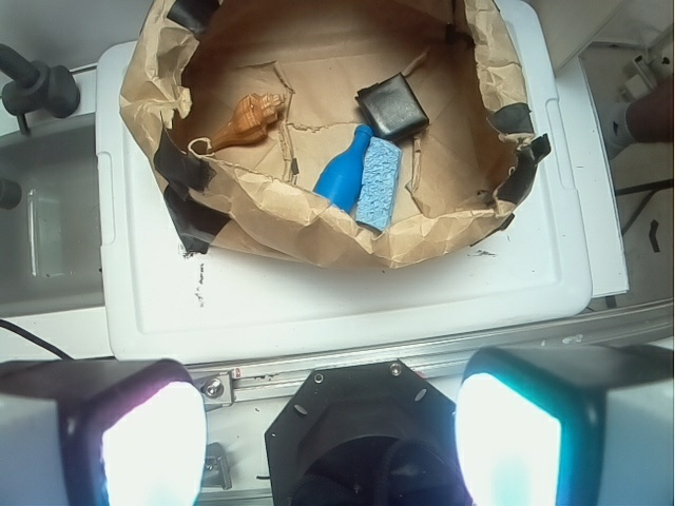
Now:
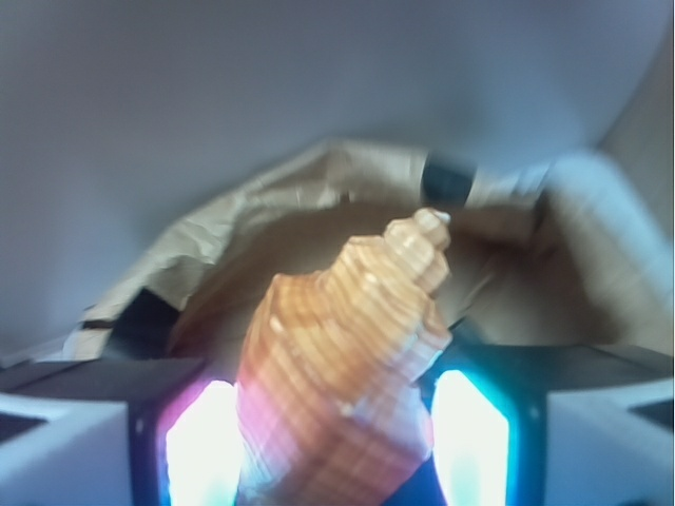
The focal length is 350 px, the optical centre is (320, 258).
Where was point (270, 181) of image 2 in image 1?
out of view
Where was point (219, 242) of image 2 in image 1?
out of view
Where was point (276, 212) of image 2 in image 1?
out of view
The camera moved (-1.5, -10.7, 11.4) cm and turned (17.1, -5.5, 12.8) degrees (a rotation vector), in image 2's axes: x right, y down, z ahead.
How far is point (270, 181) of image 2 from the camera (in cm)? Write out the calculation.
In image 1: out of view, so can't triangulate
Depth by eye ≈ 18.5 cm
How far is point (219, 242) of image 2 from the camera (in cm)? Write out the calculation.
In image 1: out of view, so can't triangulate
Depth by eye ≈ 18.5 cm
